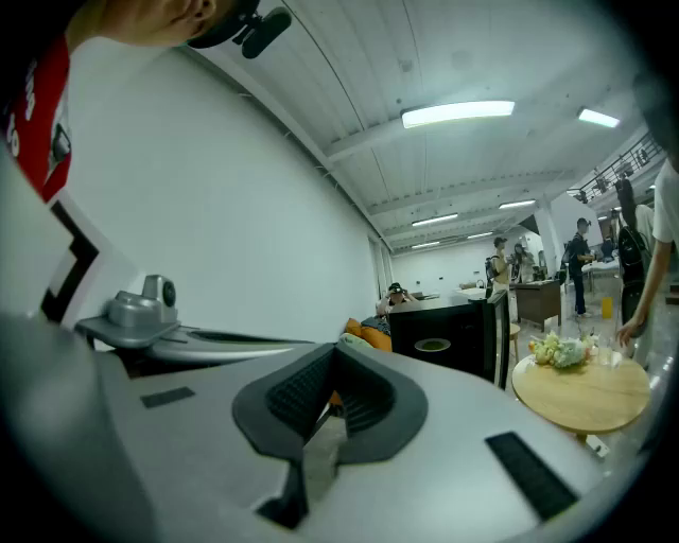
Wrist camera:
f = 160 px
The surface at [280, 317] vs the fridge seen at [451, 345], which is nearer the lens?
Answer:
The fridge seen at [451, 345].
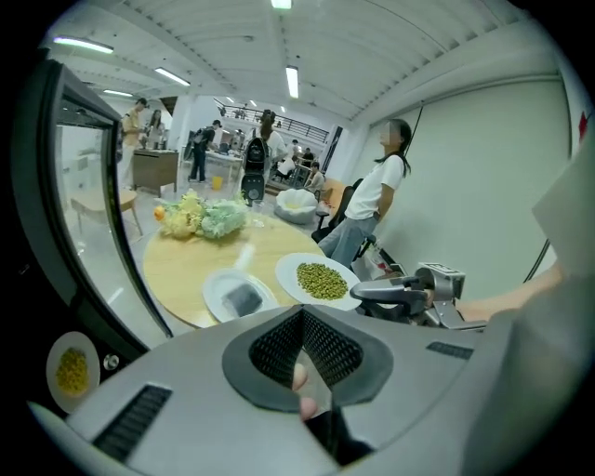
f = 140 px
The surface at [382, 120] vs the surface at [200, 254], which is nearer the lens?
Answer:
The surface at [200, 254].
